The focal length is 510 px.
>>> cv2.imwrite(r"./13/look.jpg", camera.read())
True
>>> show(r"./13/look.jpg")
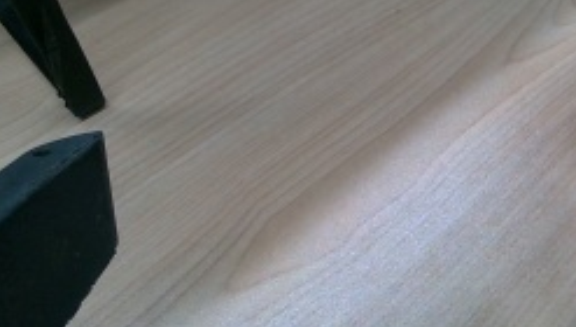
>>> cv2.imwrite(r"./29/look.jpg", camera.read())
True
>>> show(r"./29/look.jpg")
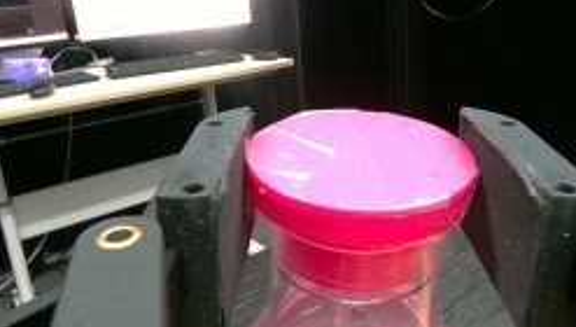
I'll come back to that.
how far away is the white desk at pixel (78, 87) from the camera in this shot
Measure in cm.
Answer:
145.7
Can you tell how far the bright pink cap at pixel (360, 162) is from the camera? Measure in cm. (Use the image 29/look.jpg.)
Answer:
8.5
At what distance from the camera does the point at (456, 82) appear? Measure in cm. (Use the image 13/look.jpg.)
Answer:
18.1
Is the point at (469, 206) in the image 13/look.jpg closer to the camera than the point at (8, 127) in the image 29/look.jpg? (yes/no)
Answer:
yes
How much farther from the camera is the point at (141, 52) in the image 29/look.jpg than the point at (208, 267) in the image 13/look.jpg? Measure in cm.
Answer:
167.1
